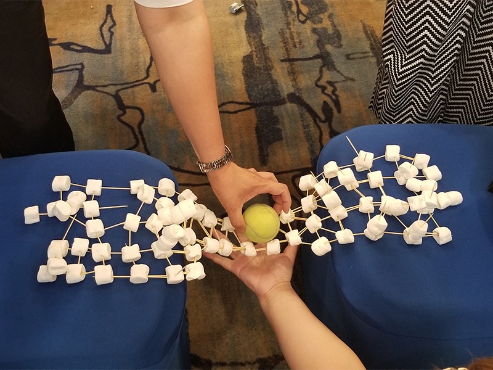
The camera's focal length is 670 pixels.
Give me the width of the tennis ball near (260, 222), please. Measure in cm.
6.6 centimeters, roughly.
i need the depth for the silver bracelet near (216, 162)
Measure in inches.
Approximately 42.5 inches.
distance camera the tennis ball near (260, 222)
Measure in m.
Approximately 1.110 meters.
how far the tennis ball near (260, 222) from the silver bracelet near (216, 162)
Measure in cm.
My estimate is 12.6 centimeters.
